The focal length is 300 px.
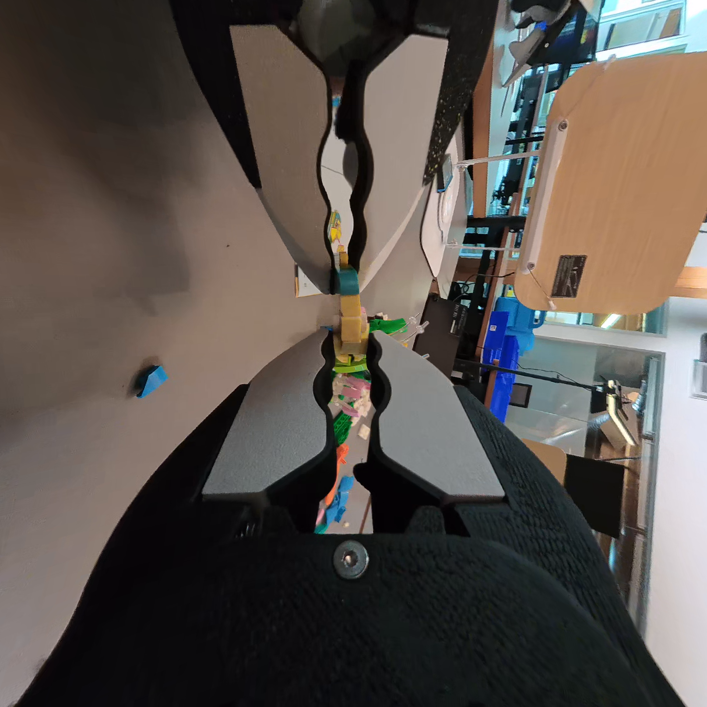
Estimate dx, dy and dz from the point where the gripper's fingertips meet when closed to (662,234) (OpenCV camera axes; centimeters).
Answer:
(47.0, -17.3, 30.6)

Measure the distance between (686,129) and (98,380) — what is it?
70.1cm

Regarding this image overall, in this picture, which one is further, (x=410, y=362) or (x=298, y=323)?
(x=298, y=323)

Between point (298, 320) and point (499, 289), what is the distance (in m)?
2.19

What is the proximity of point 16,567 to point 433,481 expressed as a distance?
0.17 meters

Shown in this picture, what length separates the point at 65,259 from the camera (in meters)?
0.11

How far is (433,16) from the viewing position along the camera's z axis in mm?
87

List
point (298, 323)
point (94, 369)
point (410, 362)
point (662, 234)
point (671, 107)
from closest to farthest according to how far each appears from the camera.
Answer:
point (410, 362), point (94, 369), point (298, 323), point (671, 107), point (662, 234)

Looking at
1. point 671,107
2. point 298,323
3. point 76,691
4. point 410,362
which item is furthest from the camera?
point 671,107

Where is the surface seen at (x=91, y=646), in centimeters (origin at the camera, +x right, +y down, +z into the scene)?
(-3.8, 4.3, 4.4)

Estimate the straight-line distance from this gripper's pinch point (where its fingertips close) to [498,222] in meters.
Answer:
0.83

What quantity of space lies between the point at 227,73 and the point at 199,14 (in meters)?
0.01

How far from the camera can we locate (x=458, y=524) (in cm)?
6.1

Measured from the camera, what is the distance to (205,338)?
17.0 cm

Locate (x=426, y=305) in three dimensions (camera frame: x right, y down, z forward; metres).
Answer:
(0.170, -0.111, 0.687)

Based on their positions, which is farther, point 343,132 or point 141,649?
point 343,132

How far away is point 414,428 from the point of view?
0.08 m

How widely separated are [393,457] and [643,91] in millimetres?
625

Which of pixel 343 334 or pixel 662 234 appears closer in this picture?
pixel 343 334

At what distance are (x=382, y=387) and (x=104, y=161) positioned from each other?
13.9 centimetres

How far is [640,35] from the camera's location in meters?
3.90

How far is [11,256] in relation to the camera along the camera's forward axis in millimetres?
100

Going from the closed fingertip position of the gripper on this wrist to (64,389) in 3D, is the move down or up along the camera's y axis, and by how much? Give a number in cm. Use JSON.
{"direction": "down", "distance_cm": 2.3}

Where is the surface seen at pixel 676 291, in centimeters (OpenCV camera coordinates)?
(250.0, -48.2, 229.2)

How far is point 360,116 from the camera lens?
98 millimetres

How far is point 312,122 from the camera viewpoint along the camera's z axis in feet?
0.32

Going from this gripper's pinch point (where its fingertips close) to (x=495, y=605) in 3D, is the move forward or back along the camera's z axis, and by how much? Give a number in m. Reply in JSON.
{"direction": "back", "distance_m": 0.100}
